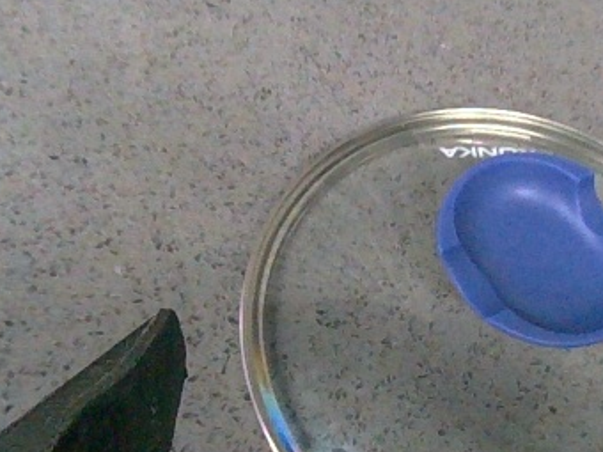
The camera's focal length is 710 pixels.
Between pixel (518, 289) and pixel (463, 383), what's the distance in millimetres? 48
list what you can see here A glass-like lid with a blue knob, a speckled countertop, and part of a dark gripper.
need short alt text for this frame Wrist camera view of a see-through, metal-rimmed lid with a blue handle on a speckled grey surface.
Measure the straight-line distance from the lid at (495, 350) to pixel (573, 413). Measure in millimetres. 31
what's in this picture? A clear lid with a metal rim and a blue knob lies on a speckled grey surface, with a dark gripper finger at the lower left.
